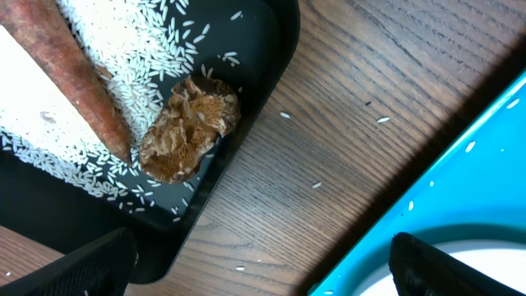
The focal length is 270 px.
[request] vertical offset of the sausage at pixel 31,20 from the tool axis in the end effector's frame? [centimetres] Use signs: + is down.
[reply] -7.2
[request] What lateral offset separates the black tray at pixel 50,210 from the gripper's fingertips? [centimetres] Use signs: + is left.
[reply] +13.9
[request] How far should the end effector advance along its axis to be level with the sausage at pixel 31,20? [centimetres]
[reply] 7.0
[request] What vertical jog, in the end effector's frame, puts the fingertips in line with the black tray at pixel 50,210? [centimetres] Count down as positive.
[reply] +4.1
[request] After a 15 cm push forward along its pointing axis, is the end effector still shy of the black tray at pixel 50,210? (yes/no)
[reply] no
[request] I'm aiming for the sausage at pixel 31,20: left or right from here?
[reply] left
